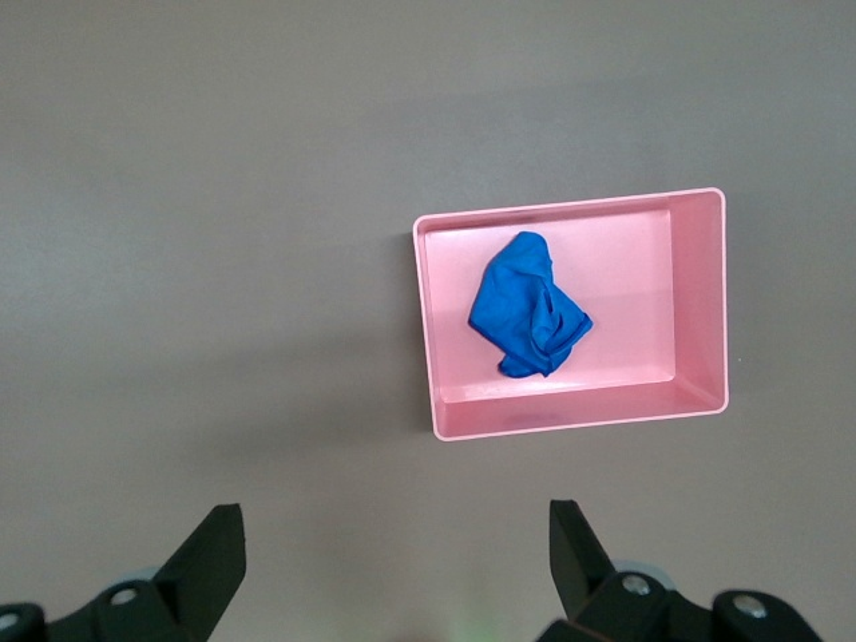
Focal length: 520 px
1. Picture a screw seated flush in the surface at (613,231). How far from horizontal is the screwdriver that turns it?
89 deg
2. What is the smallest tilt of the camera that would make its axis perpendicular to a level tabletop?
8 deg
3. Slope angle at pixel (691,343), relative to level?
84 deg
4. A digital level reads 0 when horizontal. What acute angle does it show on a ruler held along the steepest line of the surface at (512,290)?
14 deg
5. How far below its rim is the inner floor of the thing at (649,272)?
85 mm
